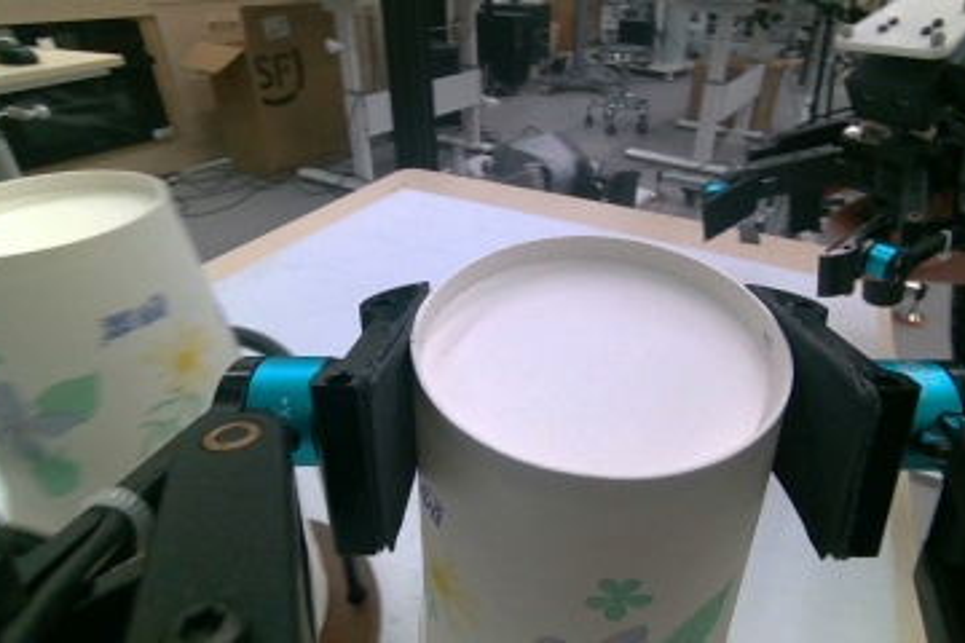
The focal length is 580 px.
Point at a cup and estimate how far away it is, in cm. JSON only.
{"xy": [601, 354], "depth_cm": 9.0}
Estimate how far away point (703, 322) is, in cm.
9.6
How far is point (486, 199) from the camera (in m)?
0.691
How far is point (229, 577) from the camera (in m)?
0.049
